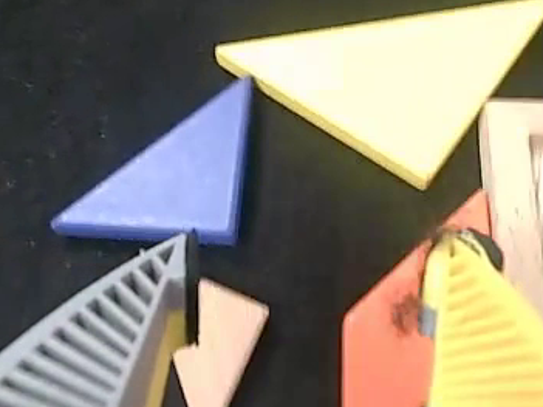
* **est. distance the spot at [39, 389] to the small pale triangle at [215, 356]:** 7.6 cm
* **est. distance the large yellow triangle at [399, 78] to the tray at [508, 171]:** 3.6 cm
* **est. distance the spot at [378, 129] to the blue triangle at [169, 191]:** 5.5 cm
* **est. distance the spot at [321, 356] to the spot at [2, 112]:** 10.9 cm
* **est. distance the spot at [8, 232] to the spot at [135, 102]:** 4.8 cm
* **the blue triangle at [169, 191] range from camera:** 17.3 cm
